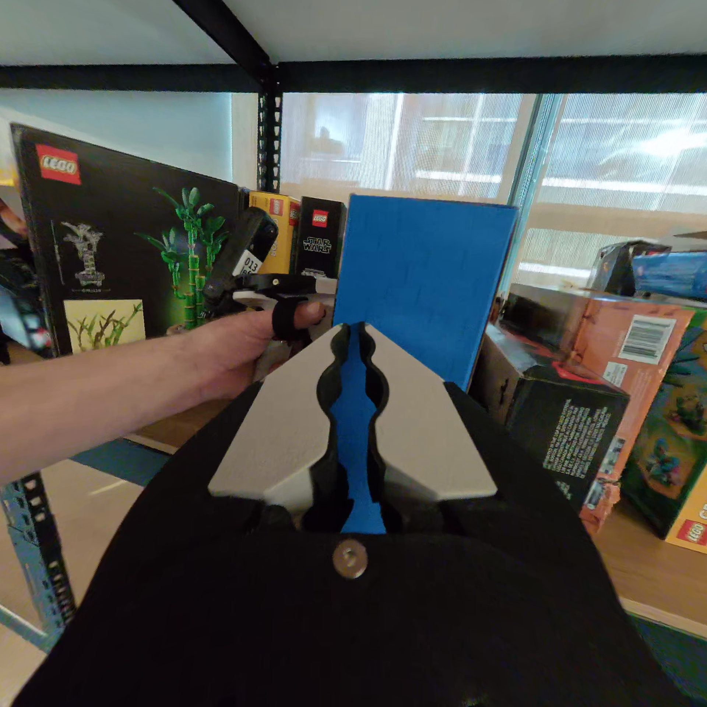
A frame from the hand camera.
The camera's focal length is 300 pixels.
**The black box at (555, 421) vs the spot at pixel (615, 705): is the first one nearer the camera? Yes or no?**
no

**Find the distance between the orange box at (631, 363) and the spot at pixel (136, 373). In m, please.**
0.384 m

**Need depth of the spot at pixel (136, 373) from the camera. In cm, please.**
24.2 cm

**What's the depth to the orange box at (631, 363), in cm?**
22.1 cm

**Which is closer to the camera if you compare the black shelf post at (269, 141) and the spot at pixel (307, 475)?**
the spot at pixel (307, 475)

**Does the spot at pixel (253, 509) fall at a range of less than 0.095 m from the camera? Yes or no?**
yes

